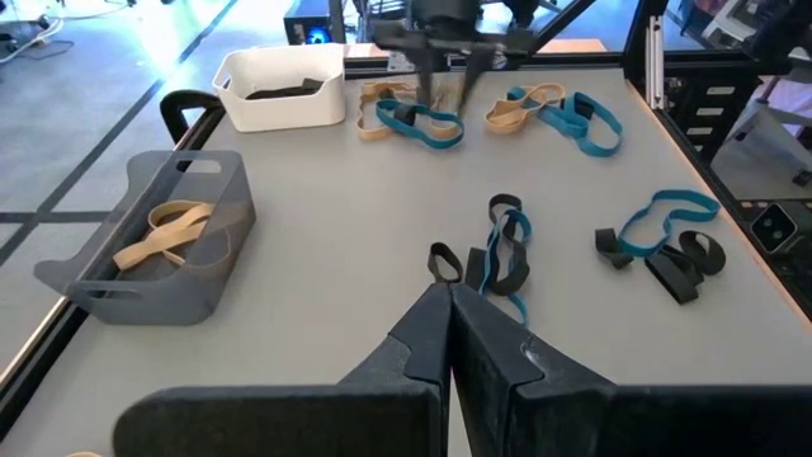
### Depth reading at the white basket at (260, 69) (cm)? Round it.
72 cm

### the dark grey basket at (159, 293) how wide
Give it in cm. Round it.
21 cm

### Check whether the width of the white basket at (260, 69) is under 50 cm. Answer yes or no.
Yes

### How far is the dark grey basket at (159, 293) from where the picture was taken (cm)? Round it.
36 cm

